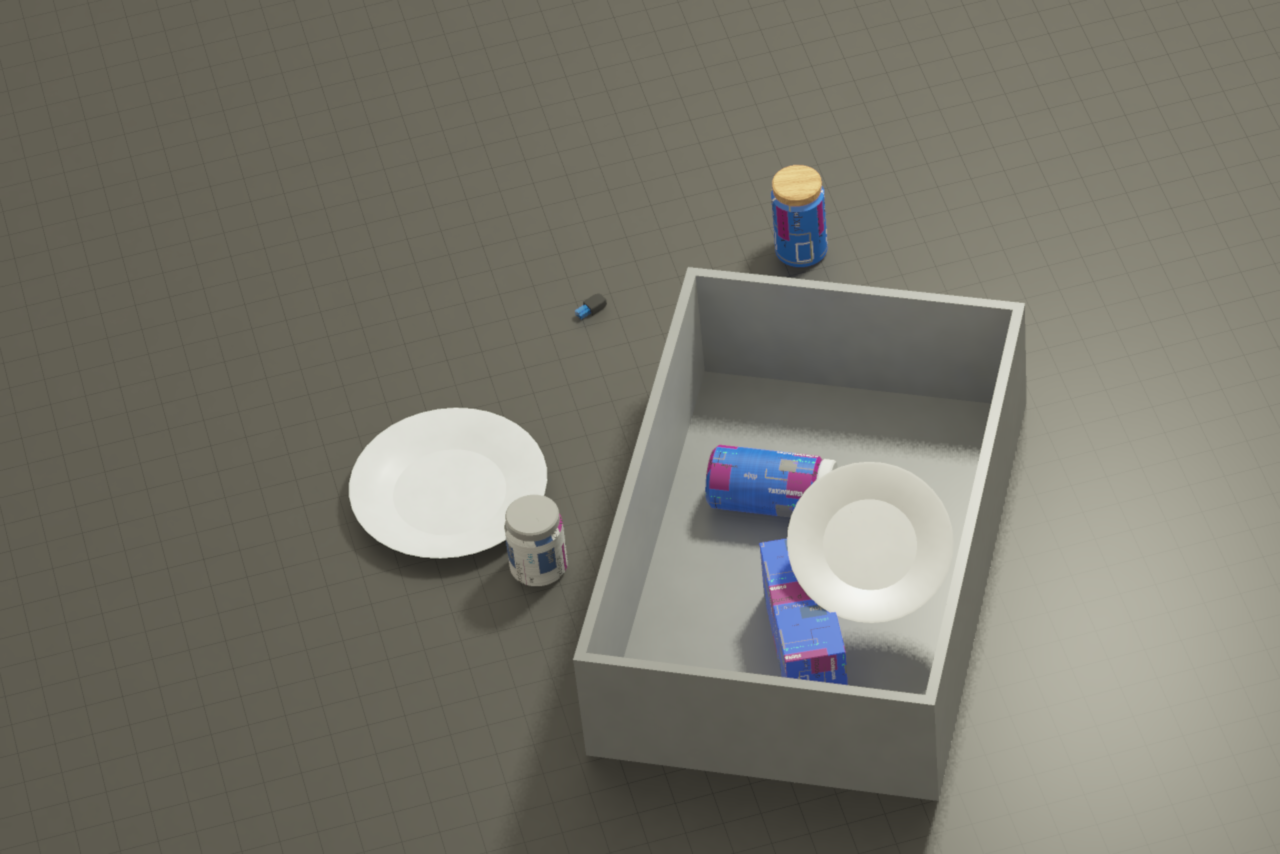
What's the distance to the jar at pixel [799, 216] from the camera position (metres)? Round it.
The camera is 5.6 meters from the jar at pixel [799, 216].

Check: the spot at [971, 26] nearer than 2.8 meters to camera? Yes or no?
no

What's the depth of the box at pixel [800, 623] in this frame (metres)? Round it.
About 5.2 meters.

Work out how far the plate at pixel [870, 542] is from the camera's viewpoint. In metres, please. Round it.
It's 5.2 meters away.

